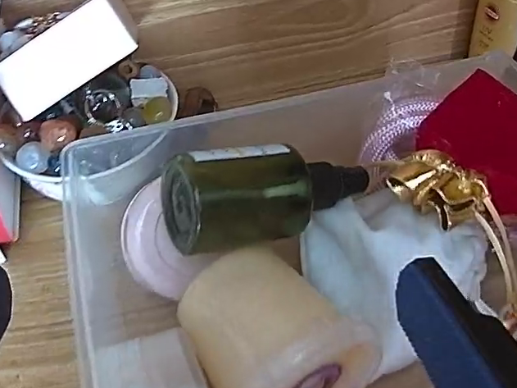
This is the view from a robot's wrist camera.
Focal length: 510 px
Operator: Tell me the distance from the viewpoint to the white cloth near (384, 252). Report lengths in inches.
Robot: ~7.6 in
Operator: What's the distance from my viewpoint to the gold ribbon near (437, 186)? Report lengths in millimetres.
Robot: ~191 mm
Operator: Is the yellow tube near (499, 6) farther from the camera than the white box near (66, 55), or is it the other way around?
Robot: the yellow tube
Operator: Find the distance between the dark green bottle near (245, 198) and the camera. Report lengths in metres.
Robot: ~0.192 m
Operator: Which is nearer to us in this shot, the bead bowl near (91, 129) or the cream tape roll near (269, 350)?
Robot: the cream tape roll
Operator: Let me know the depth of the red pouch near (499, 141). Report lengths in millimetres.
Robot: ~203 mm
